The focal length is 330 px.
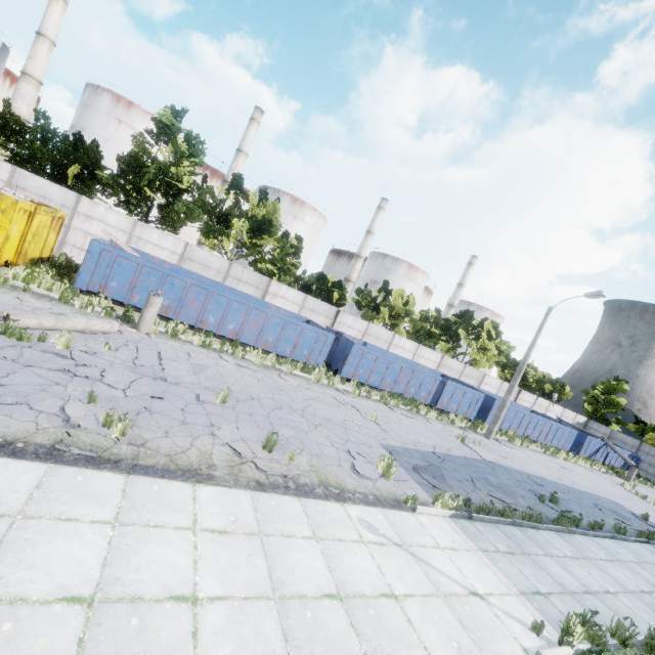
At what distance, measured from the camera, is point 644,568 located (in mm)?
10367

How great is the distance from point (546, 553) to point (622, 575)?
2905 millimetres

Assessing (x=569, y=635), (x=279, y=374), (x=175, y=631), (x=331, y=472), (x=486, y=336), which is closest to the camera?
(x=175, y=631)

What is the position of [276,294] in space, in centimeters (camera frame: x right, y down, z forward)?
(-363, -238, 2347)

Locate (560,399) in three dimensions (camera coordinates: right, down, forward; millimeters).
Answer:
(31259, 9687, 43969)

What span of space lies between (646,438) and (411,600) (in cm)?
5285

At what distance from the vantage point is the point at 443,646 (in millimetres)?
4477

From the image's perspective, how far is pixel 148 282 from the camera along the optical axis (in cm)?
1416

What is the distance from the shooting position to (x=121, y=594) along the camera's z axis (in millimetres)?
3426

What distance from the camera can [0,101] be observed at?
73.3 meters

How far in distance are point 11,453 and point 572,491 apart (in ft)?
70.4

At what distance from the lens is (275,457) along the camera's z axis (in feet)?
24.3

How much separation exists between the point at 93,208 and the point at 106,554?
805 inches

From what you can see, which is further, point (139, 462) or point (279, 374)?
point (279, 374)

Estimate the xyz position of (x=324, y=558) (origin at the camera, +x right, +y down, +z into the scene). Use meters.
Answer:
(-0.04, 3.60, 5.11)

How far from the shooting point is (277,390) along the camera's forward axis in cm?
1216

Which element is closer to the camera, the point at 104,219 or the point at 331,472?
the point at 331,472

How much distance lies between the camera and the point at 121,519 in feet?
14.0

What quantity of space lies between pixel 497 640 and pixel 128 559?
546cm

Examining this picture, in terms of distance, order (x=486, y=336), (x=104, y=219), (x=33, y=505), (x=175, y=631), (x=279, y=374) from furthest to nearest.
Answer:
(x=486, y=336) → (x=104, y=219) → (x=279, y=374) → (x=33, y=505) → (x=175, y=631)

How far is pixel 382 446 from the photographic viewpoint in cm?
1105

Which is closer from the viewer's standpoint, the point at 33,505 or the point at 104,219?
the point at 33,505

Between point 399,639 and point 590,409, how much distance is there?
168 ft
